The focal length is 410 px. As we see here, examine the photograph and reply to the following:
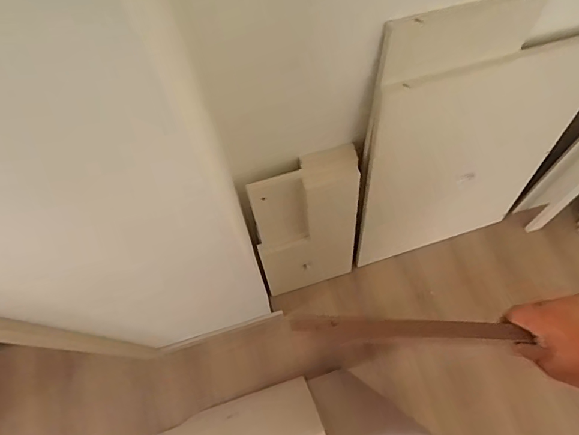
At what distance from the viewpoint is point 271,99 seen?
0.994m

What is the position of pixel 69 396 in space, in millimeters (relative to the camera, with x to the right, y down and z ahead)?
(-704, 573, 1362)

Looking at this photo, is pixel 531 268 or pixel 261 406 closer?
pixel 261 406

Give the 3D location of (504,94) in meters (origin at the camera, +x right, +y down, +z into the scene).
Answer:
(0.621, -0.355, 1.154)

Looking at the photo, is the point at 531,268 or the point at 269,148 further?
the point at 531,268

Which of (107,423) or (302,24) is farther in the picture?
(107,423)

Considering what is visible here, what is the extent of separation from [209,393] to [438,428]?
737 millimetres

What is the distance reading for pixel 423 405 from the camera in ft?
4.303

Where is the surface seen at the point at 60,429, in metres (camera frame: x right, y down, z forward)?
(-0.719, 0.668, 1.340)

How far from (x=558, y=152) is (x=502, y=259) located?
16.18 inches

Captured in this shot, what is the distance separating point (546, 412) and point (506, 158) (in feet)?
2.963

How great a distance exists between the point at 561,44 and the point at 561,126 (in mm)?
246

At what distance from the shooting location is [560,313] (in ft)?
1.345

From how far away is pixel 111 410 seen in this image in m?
1.355

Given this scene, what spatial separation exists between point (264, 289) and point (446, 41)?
894 millimetres

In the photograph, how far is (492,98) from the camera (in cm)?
117.1

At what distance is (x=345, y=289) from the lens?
1456mm

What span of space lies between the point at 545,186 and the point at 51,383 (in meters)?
1.770

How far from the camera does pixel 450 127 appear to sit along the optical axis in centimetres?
126.7

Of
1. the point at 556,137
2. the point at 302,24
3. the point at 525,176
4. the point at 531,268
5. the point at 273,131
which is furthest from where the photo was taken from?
the point at 531,268

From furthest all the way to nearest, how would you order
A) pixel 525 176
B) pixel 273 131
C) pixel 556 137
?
1. pixel 525 176
2. pixel 556 137
3. pixel 273 131

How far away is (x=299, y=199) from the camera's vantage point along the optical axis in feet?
3.491

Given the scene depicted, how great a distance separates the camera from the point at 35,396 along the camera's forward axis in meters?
1.355
